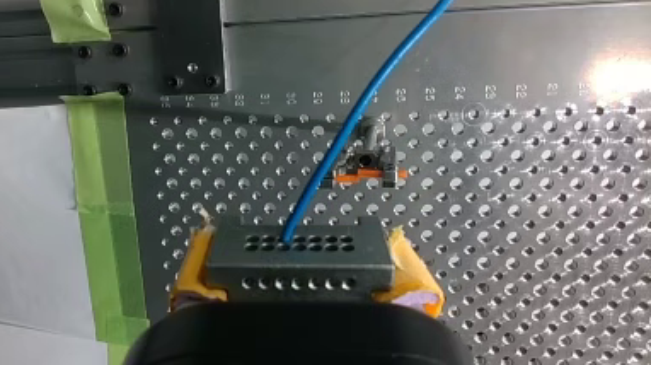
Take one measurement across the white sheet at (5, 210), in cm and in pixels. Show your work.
Real size ≈ 19.5 cm
Edge pixels: (0, 109), (11, 322)
Size in the image = √((11 - 0)² + (322 - 109)²) = 213 px
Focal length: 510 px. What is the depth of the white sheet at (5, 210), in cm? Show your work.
Depth = focal length · real size / size in the image = 510 · 19.5 / 213 = 46.7 cm
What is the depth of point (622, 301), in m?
0.372
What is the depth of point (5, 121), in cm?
43.1
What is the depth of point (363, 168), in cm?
23.4
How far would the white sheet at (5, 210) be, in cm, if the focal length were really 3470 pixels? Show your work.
Depth = focal length · real size / size in the image = 3470 · 19.5 / 213 = 317.7 cm
